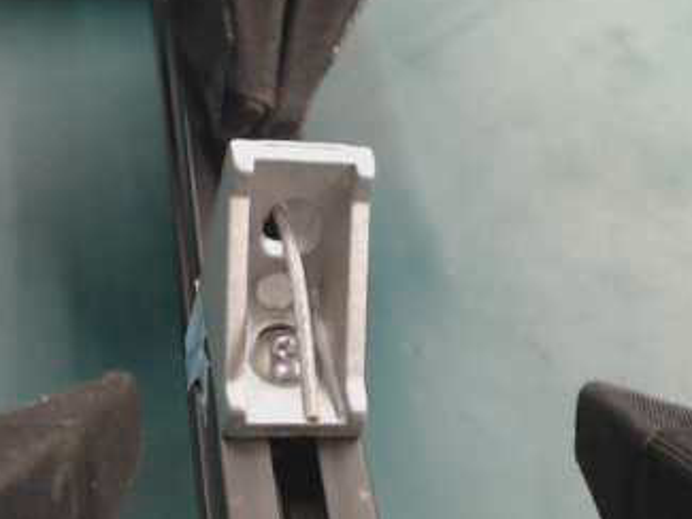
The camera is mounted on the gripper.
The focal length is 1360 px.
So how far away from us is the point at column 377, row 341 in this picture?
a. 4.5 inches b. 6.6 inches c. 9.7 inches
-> c. 9.7 inches
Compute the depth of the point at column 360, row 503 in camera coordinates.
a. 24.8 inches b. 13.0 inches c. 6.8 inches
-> c. 6.8 inches
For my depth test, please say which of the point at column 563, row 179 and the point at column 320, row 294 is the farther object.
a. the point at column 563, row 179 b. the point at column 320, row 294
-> a. the point at column 563, row 179
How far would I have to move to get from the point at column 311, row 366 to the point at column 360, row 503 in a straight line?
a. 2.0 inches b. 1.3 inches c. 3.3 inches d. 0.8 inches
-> d. 0.8 inches
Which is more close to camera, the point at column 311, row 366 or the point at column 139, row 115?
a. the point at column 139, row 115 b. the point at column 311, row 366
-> b. the point at column 311, row 366
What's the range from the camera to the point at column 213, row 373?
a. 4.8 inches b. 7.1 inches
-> b. 7.1 inches
